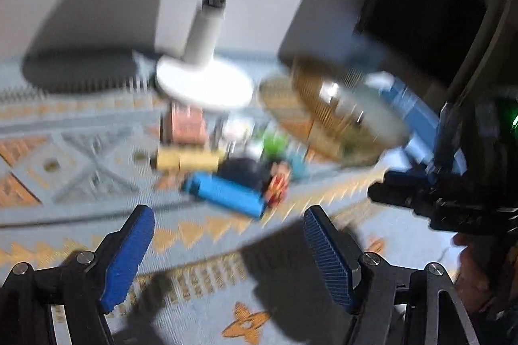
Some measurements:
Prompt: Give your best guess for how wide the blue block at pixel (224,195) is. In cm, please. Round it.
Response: 3

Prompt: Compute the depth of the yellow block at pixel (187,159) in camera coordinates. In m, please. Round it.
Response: 0.26

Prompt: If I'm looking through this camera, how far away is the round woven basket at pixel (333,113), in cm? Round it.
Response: 32

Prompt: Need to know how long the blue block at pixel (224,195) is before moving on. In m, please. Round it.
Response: 0.09

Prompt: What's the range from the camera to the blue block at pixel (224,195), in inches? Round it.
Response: 9

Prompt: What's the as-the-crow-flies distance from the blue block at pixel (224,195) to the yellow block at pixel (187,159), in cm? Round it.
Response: 6

